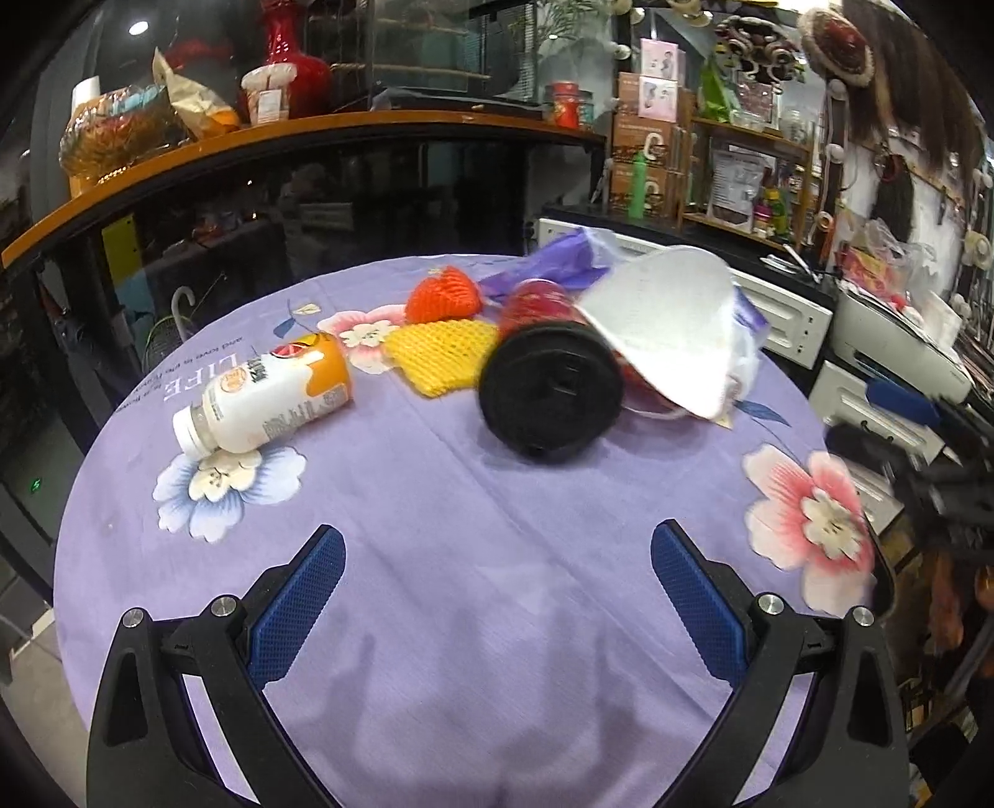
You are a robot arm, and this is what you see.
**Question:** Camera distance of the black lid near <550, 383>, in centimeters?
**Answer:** About 20.3 cm from the camera.

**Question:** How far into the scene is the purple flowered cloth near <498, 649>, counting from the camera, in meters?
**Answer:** The camera is 0.148 m from the purple flowered cloth near <498, 649>.

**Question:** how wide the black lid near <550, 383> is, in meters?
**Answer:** My estimate is 0.082 m.

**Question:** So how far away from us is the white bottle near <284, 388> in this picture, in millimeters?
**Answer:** Estimated at 228 mm.

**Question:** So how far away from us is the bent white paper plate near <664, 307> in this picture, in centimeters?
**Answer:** Approximately 24.4 cm.

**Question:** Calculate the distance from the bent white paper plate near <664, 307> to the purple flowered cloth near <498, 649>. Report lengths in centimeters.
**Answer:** Looks like 23.6 cm.

